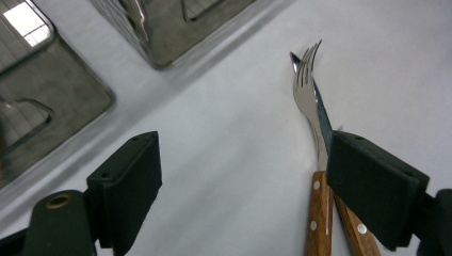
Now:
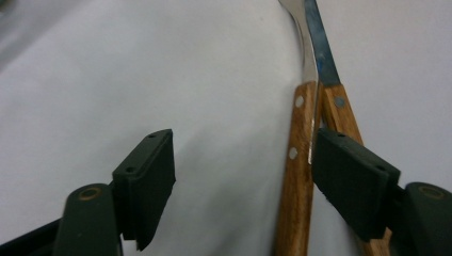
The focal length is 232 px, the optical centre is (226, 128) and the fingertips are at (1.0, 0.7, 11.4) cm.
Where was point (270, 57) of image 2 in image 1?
[293, 149]
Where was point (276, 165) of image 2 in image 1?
[300, 234]
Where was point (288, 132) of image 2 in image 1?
[308, 208]
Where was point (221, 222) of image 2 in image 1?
out of view
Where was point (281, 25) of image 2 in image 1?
[301, 125]
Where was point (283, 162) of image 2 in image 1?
[305, 232]
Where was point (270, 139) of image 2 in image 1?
[294, 212]
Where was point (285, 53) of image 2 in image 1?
[304, 146]
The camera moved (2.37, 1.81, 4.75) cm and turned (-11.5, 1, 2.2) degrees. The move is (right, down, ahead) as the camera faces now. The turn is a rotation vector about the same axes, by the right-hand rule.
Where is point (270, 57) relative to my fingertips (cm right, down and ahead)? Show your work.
In image 1: (293, 149)
Lens distortion: small
With the camera's turn undone = (293, 149) rotated by (11.5, -1, -2.2) degrees = (289, 100)
Disparity in y = 100 - 57 = 43 px
Pixels from centre = 100 - 128 = -28 px
Depth = (focal length * move down - pixels from centre * move ahead) / disparity = (232 * 1.81 - (-28) * 4.75) / 43 = (419.92 - (-133)) / 43 = 552.92 / 43 = 12.9 cm
Right of the camera = (x - centre x) * depth / focal length = (270 - 226) * 12.9 / 232 = 2.4 cm
Down from the camera = (y - centre y) * depth / focal length = (57 - 128) * 12.9 / 232 = -3.9 cm
From the fingertips = (right, down, depth) - fingertips = (2.4, -3.9, 12.9) - (1.0, 0.7, 11.4) = (1.4, -4.6, 1.5) cm
Between the fingers? no
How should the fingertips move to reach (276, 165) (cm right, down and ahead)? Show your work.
In image 1: (300, 234)
Lens distortion: small
With the camera's turn undone = (300, 234) rotated by (11.5, -1, -2.2) degrees = (294, 179)
Disparity in x = 294 - 276 = 18 px
Pixels from centre = 294 - 226 = 68 px
Depth = (focal length * move right - pixels from centre * move ahead) / disparity = (232 * 2.37 - 68 * 4.75) / 18 = (549.84 - 323) / 18 = 226.84 / 18 = 12.6 cm
Right of the camera = (x - centre x) * depth / focal length = (276 - 226) * 12.6 / 232 = 2.7 cm
Down from the camera = (y - centre y) * depth / focal length = (165 - 128) * 12.6 / 232 = 2.0 cm
From the fingertips = (right, down, depth) - fingertips = (2.7, 2.0, 12.6) - (1.0, 0.7, 11.4) = (1.7, 1.3, 1.2) cm
Between the fingers? maybe
